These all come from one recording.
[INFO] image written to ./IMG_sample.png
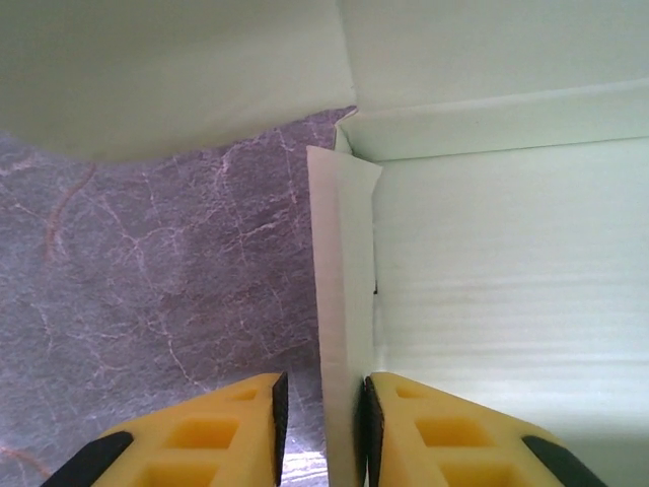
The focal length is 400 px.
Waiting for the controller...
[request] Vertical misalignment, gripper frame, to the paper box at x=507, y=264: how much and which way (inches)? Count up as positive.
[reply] 0.7
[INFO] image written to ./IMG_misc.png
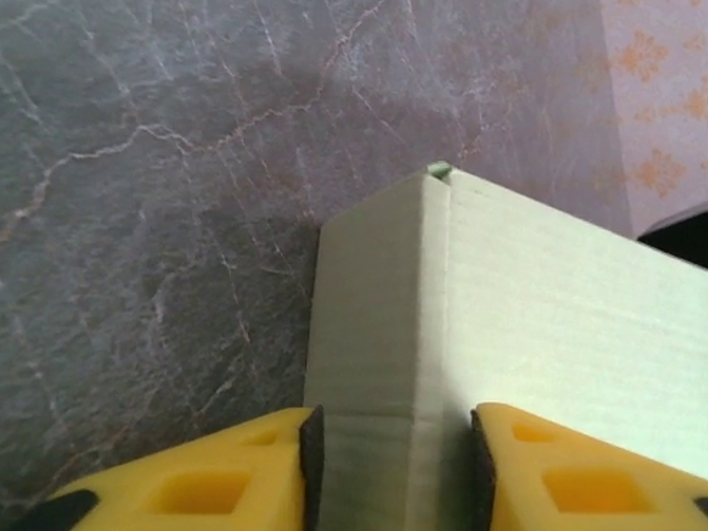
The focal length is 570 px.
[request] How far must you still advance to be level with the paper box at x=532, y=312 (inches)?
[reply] 0.9
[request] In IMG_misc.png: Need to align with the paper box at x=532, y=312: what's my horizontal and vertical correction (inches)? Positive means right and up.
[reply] 1.1, 0.4
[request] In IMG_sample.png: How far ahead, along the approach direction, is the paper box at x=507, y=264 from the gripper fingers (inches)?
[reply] 1.1
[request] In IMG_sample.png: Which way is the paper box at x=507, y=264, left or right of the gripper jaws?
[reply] right
